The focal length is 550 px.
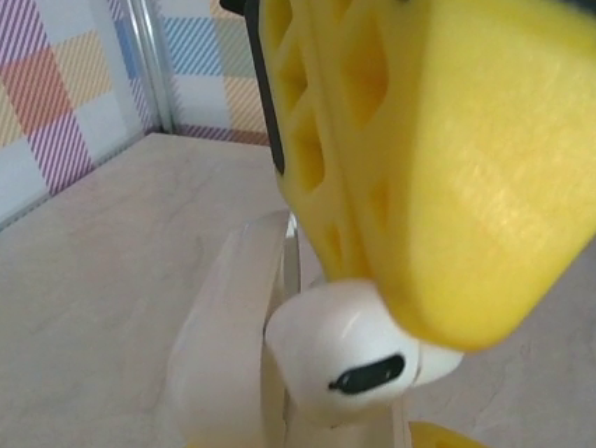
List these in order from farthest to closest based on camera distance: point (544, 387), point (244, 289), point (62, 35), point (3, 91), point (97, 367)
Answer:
point (62, 35), point (3, 91), point (97, 367), point (544, 387), point (244, 289)

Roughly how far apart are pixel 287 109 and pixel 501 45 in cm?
4.3

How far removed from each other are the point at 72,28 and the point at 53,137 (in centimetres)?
15.2

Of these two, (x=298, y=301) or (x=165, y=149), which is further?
(x=165, y=149)

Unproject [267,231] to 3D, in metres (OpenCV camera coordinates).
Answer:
(-0.005, 0.001, 0.090)

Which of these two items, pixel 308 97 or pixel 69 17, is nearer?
pixel 308 97

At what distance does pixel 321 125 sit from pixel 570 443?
379 millimetres

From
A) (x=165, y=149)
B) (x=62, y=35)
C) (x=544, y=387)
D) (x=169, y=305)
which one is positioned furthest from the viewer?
(x=165, y=149)

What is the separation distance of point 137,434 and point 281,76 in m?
0.385

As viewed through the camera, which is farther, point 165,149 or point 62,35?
point 165,149

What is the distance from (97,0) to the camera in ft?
2.679

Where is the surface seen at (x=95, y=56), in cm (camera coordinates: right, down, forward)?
(-29.1, -24.1, 82.4)

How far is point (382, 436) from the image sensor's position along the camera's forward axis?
0.070m

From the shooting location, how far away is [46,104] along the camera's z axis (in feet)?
2.479

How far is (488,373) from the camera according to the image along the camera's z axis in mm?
420

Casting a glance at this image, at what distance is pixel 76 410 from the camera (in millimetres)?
434

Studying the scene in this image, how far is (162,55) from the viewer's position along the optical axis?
904mm

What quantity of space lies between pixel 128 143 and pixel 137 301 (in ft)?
1.416

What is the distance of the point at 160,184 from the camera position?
0.751 meters

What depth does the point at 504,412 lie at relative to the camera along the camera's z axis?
38.7 centimetres

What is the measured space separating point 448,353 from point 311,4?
0.047m

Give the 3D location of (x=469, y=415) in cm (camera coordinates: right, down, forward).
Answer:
(12.6, 14.0, 38.9)

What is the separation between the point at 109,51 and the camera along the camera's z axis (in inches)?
33.45
